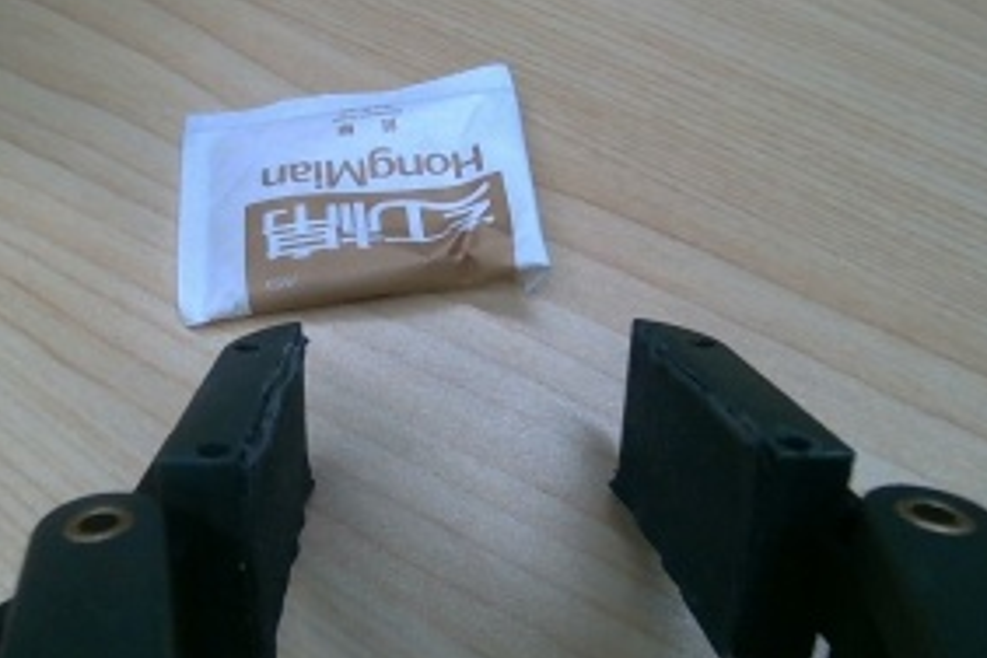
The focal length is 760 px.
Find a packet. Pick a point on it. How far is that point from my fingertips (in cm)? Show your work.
Where the fingertips would meet: pixel (461, 373), depth ~ 11.2 cm
Packet: pixel (358, 197), depth ~ 12.7 cm
Ahead = object depth - fingertip depth = 12.7 - 11.2 = 1.5 cm
Right of the fingertips ~ -1.6 cm
Down from the fingertips ~ -2.8 cm
Distance = sqrt(ahead**2 + right**2 + down**2) = sqrt(1.5**2 + (-1.6)**2 + (-2.8)**2) = 3.6 cm
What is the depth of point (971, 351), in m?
0.119
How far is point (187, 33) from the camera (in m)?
0.161
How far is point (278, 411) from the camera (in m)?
0.076
